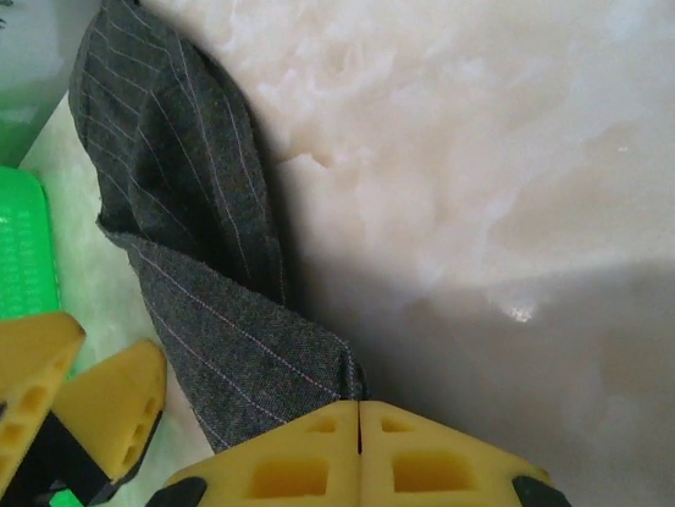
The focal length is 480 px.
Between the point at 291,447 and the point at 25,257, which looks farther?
the point at 25,257

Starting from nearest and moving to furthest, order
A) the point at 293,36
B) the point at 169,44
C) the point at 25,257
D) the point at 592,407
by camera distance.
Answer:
the point at 592,407, the point at 293,36, the point at 169,44, the point at 25,257

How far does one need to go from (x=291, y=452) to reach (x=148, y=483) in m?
0.264

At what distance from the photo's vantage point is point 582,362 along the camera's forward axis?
95 millimetres

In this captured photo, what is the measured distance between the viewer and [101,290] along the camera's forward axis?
1.030 feet

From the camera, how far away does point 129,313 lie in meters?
0.279

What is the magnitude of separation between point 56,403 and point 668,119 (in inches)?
10.60

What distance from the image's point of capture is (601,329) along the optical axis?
0.302 ft

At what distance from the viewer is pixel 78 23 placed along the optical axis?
28.1 cm

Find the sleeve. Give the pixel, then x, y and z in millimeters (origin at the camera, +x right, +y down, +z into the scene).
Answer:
(206,276), at (-43, 8, 159)

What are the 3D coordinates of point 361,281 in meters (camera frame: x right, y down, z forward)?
(0.007, 0.008, 0.139)

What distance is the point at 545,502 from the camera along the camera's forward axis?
5.8 centimetres

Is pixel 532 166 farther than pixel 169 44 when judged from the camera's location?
No

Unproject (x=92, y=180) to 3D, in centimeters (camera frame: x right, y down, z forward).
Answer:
(-15.5, -4.6, 30.5)

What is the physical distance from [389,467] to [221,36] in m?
0.166

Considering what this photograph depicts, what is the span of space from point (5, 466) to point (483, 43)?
0.643 ft

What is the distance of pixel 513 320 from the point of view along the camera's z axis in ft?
0.347

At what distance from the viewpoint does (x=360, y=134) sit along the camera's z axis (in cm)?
13.3
